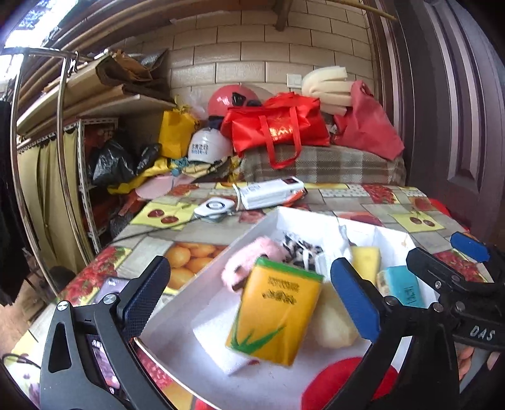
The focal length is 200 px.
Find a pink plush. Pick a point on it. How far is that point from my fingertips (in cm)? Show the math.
Where the fingertips would meet: pixel (249, 257), depth ≈ 13.1 cm
Pink plush: pixel (249, 255), depth ≈ 18.5 cm
Forward = object depth - fingertip depth = 18.5 - 13.1 = 5.4 cm
Right of the fingertips ≈ 0.0 cm
Down from the fingertips ≈ 1.3 cm
Total distance = sqrt(forward^2 + right^2 + down^2) = sqrt(5.4^2 + 0.0^2 + 1.3^2) = 5.6 cm
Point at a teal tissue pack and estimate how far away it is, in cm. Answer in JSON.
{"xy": [402, 285], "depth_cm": 14.2}
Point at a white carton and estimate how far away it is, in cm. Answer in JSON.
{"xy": [268, 192], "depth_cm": 44.0}
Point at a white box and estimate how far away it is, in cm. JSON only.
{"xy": [177, 319], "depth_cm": 14.7}
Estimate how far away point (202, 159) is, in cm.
80.5
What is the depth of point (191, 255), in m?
0.28
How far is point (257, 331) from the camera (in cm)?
10.9
